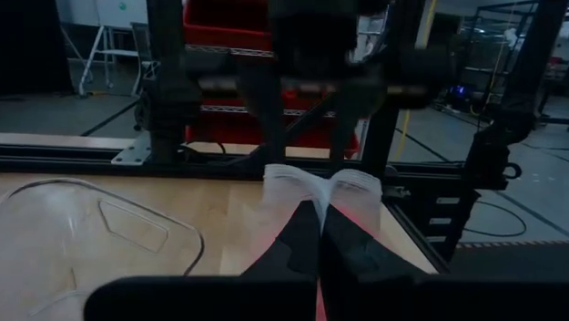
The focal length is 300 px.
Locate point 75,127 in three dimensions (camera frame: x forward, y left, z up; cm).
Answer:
(288.0, 204.6, 32.4)

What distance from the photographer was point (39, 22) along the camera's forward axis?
340.5 centimetres

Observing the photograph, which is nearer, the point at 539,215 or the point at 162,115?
the point at 162,115

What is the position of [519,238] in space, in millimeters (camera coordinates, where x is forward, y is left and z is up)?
(1781, -1451, -481)

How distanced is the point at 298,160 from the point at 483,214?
204.5 centimetres

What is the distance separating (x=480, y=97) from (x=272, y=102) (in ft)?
18.573

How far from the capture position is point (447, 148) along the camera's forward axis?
10.765ft

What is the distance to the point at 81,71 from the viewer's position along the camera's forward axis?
4077mm

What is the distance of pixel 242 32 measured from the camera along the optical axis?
155.3 cm

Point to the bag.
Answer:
(322, 183)

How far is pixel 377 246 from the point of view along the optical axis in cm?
6.9

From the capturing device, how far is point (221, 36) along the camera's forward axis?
61.29 inches

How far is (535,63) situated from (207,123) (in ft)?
5.122

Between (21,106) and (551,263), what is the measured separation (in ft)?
16.054

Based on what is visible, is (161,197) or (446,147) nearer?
(161,197)

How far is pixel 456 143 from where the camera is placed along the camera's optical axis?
350.3 cm

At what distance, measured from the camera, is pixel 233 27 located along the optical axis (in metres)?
1.650

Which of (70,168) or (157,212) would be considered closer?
(157,212)
